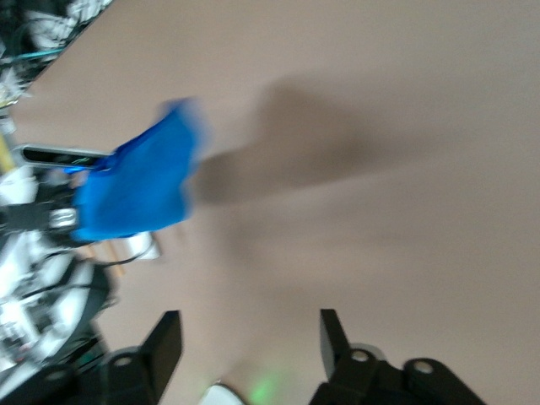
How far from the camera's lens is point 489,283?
1.386 feet

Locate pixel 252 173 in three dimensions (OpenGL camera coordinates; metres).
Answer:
(-0.035, 0.054, -0.582)

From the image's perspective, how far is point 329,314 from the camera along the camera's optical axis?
5.78 inches

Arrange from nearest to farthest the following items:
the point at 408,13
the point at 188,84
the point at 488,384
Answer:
the point at 408,13 < the point at 488,384 < the point at 188,84

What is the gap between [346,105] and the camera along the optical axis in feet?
1.497

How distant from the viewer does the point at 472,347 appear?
0.458 m

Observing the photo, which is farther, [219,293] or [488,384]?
[219,293]

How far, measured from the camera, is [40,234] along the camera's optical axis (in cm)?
44.1

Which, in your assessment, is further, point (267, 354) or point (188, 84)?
point (267, 354)

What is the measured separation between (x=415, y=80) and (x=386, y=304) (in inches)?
13.00

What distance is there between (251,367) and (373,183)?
0.536 m

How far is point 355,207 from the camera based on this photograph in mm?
495

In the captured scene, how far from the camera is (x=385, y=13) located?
1.296ft

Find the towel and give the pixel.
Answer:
(136,190)

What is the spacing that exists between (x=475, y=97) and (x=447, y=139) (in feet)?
0.178

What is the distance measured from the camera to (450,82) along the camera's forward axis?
0.378m

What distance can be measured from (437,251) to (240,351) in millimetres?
518

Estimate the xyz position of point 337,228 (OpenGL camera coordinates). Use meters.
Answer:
(0.104, -0.039, -0.523)
